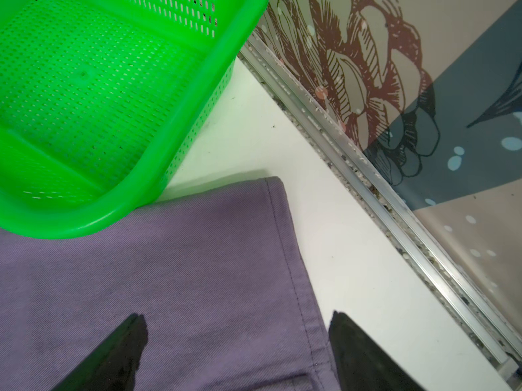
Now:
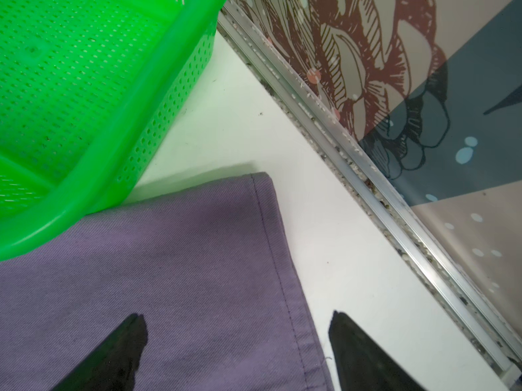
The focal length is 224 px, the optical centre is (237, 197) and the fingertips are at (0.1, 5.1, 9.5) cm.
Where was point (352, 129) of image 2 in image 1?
[356, 140]
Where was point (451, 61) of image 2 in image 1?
[436, 82]
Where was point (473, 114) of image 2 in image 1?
[458, 127]
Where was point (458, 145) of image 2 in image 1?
[449, 153]
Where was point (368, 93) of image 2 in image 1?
[369, 108]
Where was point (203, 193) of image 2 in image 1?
[224, 193]
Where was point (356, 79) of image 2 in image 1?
[359, 96]
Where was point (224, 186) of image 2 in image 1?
[242, 188]
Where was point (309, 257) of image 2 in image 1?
[315, 250]
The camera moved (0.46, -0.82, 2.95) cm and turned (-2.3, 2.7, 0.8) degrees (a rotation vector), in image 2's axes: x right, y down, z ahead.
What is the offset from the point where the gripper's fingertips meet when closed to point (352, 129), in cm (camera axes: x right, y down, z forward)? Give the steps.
Same point in image 1: (356, 140)
Lens distortion: small
Without the rotation = (356, 140) rotated by (2.3, -2.7, -0.8) degrees = (343, 130)
Parallax in x = 343 - 352 = -9 px, too small to triangulate
Estimated depth ~ 25.6 cm
Right of the camera ~ 13.2 cm
Down from the camera ~ -7.3 cm
From the fingertips = (right, down, depth) - fingertips = (13.2, -7.3, 25.6) - (0.1, 5.1, 9.5) = (13.1, -12.4, 16.1) cm
If I closed now, would that point be between the fingertips? no
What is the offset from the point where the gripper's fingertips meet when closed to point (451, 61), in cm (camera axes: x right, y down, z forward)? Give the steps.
Same point in image 1: (436, 82)
Lens distortion: small
Without the rotation = (436, 82) rotated by (2.3, -2.7, -0.8) degrees = (420, 73)
Parallax in x = 420 - 451 = -31 px
Pixels from centre = 420 - 237 = 183 px
Depth = (focal length * move right - pixels from centre * move ahead) / parallax = (224 * 0.46 - 183 * 2.95) / (-31) = (103.04 - 539.85) / (-31) = -436.81 / (-31) = 14.1 cm
Right of the camera ~ 13.5 cm
Down from the camera ~ -8.0 cm
From the fingertips = (right, down, depth) - fingertips = (13.5, -8.0, 14.1) - (0.1, 5.1, 9.5) = (13.4, -13.1, 4.6) cm
If I closed now, would that point be between the fingertips? no
